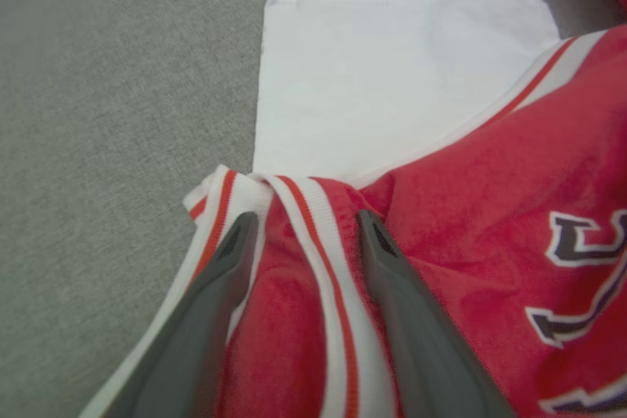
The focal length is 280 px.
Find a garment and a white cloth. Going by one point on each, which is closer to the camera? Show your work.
Garment: pixel (533, 215), depth ~ 9.4 cm
White cloth: pixel (386, 68), depth ~ 12.4 cm
Comparison: 9.4 < 12.4
Closer: garment
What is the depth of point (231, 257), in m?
0.081
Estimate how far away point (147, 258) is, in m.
0.103
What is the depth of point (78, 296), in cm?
10.0
